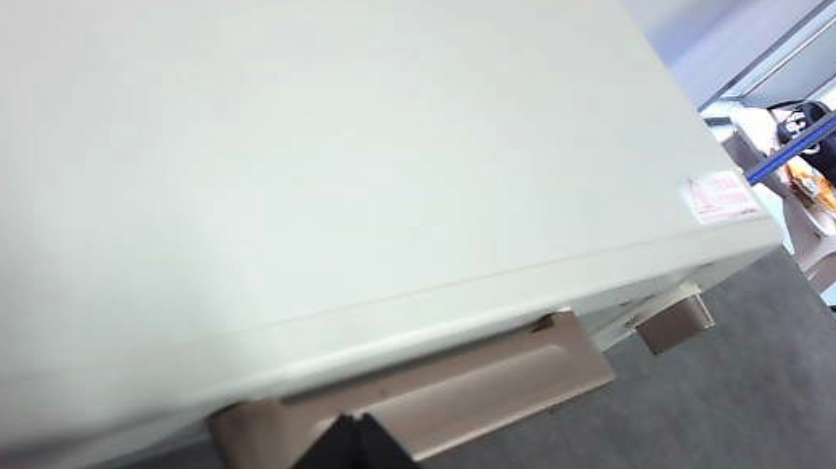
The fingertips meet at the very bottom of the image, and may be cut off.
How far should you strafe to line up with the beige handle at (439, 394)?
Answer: right 22 mm
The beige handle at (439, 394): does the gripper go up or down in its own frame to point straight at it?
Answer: down
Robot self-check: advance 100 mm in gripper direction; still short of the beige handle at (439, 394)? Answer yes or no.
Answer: no
